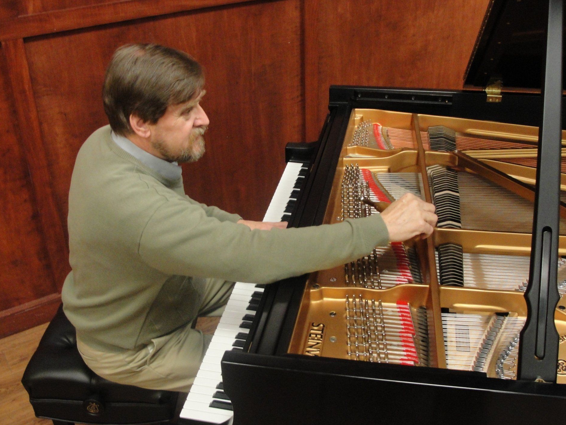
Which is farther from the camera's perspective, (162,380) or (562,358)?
(162,380)

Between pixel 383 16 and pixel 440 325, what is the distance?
2524mm

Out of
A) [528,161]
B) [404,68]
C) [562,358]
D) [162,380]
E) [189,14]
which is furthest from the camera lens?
[404,68]

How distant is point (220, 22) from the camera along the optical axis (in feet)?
10.0

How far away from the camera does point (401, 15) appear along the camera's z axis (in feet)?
11.2

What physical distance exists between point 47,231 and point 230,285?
121 cm

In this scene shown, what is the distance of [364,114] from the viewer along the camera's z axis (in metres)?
2.67

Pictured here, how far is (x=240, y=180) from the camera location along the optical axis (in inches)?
142

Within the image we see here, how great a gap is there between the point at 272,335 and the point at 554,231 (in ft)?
2.32

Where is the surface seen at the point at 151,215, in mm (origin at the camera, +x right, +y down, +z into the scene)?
(-363, 10, 1480)

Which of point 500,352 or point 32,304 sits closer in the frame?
point 500,352

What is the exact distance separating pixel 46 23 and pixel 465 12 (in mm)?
2489

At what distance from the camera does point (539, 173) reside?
125 centimetres

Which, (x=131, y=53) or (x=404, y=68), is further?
(x=404, y=68)

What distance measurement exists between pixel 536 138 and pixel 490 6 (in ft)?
2.57

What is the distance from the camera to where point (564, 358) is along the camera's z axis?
146 cm

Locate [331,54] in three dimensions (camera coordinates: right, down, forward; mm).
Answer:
(315, -1020, 3478)

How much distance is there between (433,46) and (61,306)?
2.75m

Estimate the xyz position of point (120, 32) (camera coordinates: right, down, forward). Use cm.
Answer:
(-84, -93, 278)

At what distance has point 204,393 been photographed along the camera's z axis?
150 centimetres

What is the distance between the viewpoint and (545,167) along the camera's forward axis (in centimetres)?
124

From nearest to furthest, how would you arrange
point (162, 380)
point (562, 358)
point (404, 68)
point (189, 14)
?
point (562, 358) < point (162, 380) < point (189, 14) < point (404, 68)

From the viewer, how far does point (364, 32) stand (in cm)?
345
